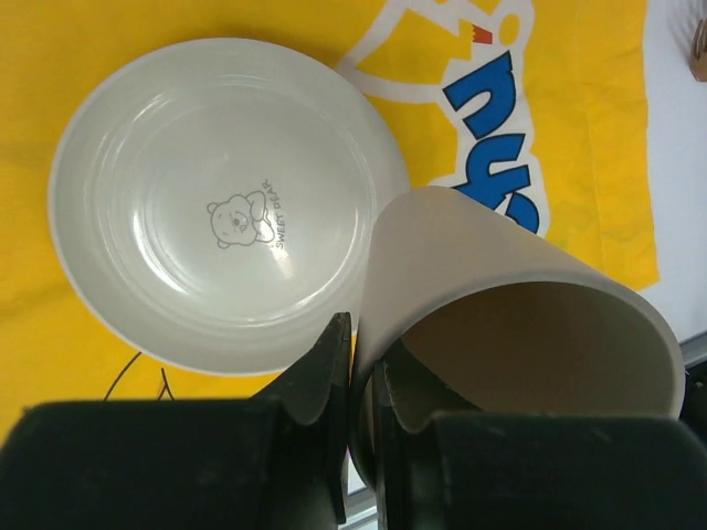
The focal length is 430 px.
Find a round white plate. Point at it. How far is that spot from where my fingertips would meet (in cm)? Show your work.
Where the fingertips would meet: pixel (361, 321), depth ≈ 14.9 cm
Round white plate: pixel (224, 173), depth ≈ 25.4 cm
Ahead = object depth - fingertip depth = 25.4 - 14.9 = 10.5 cm
Right of the fingertips ≈ -8.0 cm
Down from the fingertips ≈ -7.3 cm
Distance = √(ahead² + right² + down²) = √(10.5² + (-8.0)² + (-7.3)²) = 15.1 cm
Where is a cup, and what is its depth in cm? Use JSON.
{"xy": [519, 326], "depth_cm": 17.6}
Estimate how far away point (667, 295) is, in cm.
38.5
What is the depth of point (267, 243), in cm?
27.7
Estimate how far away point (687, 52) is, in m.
0.29
